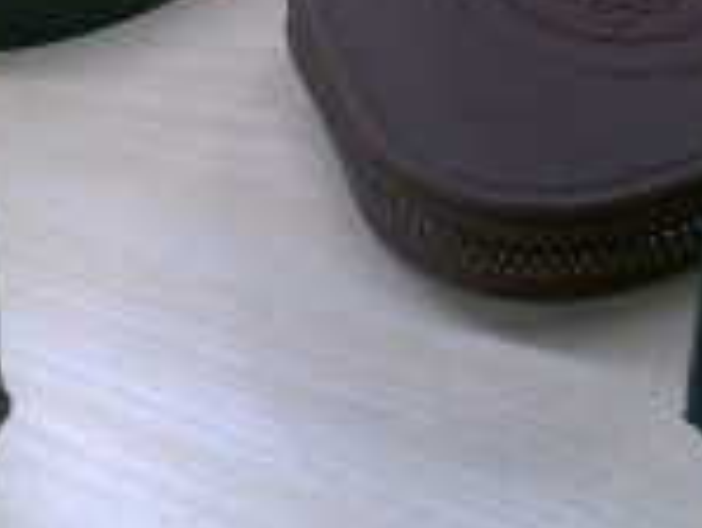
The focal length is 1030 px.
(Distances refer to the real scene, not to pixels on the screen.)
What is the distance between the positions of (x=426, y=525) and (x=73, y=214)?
0.09m

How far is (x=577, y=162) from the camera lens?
0.503ft

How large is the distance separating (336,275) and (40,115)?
8.3 cm

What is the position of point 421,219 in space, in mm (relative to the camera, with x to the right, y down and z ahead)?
(11, -7, 163)

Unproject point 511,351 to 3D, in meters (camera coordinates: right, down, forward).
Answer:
(0.025, 0.014, 0.170)

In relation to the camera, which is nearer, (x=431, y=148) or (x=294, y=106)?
(x=431, y=148)

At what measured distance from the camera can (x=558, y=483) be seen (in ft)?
0.51

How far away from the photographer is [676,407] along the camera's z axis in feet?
0.53

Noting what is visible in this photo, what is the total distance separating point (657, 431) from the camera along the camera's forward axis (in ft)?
0.52

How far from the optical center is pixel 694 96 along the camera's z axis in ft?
0.52

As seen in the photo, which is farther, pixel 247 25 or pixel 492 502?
pixel 247 25

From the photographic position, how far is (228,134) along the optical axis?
0.21 meters

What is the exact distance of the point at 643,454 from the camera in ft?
0.52

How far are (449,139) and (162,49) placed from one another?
9.1 cm

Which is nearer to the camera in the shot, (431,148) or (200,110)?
(431,148)

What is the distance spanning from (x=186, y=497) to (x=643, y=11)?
10.7 cm

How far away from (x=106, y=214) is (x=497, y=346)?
0.08 m

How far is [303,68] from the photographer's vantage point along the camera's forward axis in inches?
7.39

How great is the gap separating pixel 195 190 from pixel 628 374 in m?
0.09

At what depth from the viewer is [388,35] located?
6.85 inches

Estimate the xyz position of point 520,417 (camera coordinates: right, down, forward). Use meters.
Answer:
(0.026, 0.023, 0.163)
